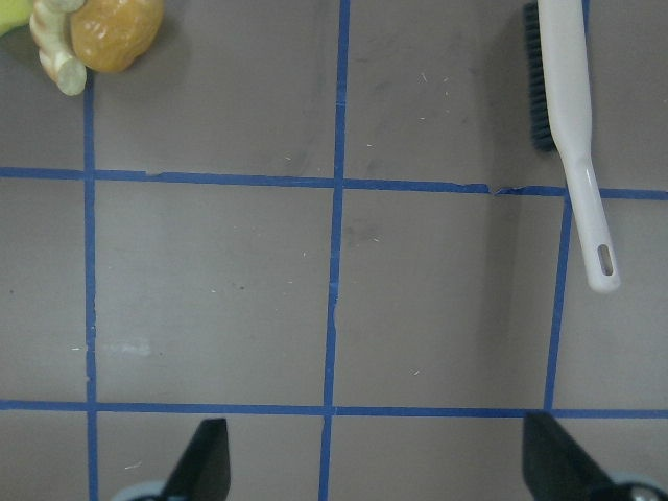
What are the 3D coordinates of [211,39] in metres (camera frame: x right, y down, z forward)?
(-0.119, -0.204, 0.463)

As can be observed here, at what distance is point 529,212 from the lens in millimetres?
496

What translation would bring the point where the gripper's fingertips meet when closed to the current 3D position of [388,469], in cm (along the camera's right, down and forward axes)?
(4.6, 17.7, 36.3)

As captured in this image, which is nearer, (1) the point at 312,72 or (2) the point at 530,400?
(1) the point at 312,72

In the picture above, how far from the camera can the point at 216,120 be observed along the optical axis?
47.2 centimetres

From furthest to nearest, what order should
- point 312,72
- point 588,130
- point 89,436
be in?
point 89,436, point 312,72, point 588,130

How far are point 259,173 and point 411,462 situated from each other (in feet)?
1.14

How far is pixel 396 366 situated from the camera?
510mm

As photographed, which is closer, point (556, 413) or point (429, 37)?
point (429, 37)

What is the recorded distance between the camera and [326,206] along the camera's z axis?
0.49m

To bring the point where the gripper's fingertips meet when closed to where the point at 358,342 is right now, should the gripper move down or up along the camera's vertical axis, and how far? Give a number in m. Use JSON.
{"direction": "down", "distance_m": 0.037}

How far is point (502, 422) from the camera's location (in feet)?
1.72

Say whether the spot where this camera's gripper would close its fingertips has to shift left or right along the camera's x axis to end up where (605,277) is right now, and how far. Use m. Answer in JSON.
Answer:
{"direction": "right", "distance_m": 0.220}

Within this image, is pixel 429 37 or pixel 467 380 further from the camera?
pixel 467 380

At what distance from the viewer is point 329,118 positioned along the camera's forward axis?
18.73 inches

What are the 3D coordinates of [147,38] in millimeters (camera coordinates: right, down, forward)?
(-168, -192, 434)

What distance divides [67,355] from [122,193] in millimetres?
176

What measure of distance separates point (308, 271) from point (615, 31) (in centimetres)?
38.7

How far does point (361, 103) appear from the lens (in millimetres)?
475

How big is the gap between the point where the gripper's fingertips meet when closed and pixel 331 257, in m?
0.34

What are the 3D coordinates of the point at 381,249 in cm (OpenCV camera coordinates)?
(4.7, -0.2, 49.4)

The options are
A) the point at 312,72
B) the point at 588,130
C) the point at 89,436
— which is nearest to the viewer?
the point at 588,130

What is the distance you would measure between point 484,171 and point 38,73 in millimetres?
445

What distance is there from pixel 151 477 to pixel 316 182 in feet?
1.17

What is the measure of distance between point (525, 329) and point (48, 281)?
0.49m

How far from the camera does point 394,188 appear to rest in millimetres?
487

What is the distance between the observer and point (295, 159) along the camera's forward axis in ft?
1.57
